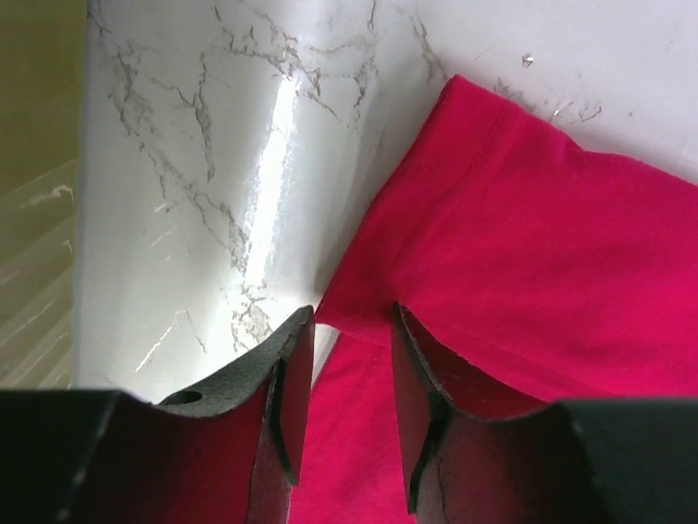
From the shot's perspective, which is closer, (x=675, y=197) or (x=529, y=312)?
(x=675, y=197)

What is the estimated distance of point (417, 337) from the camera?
4.46 inches

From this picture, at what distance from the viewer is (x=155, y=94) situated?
0.129 metres

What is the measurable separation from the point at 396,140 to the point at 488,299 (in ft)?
0.208

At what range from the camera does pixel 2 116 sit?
0.283 feet

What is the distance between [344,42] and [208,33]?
0.039m

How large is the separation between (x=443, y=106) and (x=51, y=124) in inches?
3.96

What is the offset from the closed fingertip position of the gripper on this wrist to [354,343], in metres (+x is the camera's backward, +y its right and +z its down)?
(-0.015, 0.002, 0.012)

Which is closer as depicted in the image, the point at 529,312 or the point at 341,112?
the point at 341,112

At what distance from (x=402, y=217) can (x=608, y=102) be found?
70 millimetres

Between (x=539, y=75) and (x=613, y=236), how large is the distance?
0.184 feet

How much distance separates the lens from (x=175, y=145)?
0.136m

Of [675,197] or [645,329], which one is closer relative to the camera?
[675,197]

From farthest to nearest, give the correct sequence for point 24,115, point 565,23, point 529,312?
point 529,312 → point 565,23 → point 24,115

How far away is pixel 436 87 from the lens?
0.412 ft

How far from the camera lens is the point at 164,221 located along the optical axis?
0.488 ft

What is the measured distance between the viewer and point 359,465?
199 millimetres

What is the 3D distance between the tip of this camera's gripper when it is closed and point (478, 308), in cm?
4.6

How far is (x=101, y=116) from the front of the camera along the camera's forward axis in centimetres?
13.2

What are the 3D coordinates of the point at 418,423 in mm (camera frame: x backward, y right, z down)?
(-88, 13, 33)

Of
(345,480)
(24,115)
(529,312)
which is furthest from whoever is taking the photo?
(345,480)

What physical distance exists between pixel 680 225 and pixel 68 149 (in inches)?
7.10

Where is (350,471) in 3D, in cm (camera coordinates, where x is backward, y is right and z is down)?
(-20.1, -0.2, 9.8)

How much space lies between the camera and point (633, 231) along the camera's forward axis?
0.135 meters

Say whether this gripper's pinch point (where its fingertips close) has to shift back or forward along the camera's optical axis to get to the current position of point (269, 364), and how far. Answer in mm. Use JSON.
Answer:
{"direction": "back", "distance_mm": 56}

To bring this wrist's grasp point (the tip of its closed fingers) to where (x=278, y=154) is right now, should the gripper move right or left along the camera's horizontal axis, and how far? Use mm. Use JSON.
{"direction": "left", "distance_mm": 23}

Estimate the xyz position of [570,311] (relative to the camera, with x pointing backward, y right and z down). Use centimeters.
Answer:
(-15.1, 7.6, 1.7)
